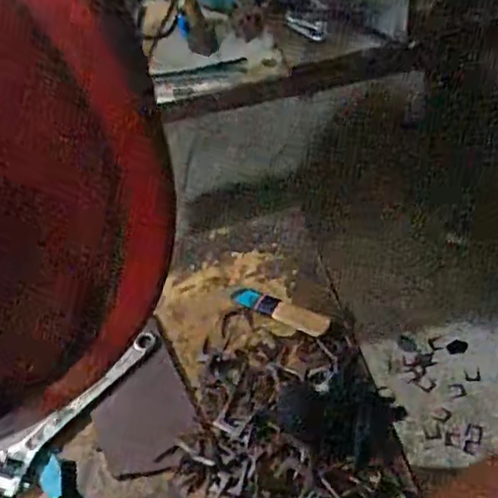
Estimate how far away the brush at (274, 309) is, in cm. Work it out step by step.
Edges: (232, 294), (328, 330)
True size across the view ≈ 11.6 cm
Size in the image = √((328 - 232)² + (330 - 294)²) = 103 px
Focal length ≈ 620 px
Distance from the camera = focal length × true size / size in the image = 620 × 11.6 / 103 = 69.8 cm
